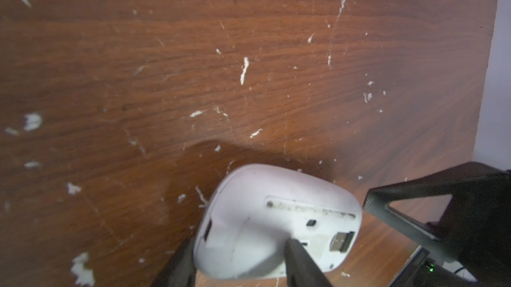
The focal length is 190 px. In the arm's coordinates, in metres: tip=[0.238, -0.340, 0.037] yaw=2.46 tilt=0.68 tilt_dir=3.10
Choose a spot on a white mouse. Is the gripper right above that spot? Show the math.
White mouse: at (271, 204)
Where the gripper would land: (238, 237)
Error right in the picture ≈ 0.010 m
Error up in the picture ≈ 0.017 m
Picture right, in the arm's axes = (cos(yaw), sin(yaw)) = (cos(2.46), sin(2.46)) = (-0.777, 0.630)
Picture up, in the arm's axes = (-sin(yaw), cos(yaw)) = (-0.630, -0.777)
Move = error right * picture right + error up * picture up = 0.010 * (-0.777, 0.630) + 0.017 * (-0.630, -0.777) = (-0.018, -0.007) m
Goal = tip + move = (0.238, -0.340) + (-0.018, -0.007) = (0.220, -0.347) m
Length of the move = sqrt((-0.018)^2 + (-0.007)^2) = 0.019 m
Lined up (within 0.02 m)? 0.019 < 0.02, so yes
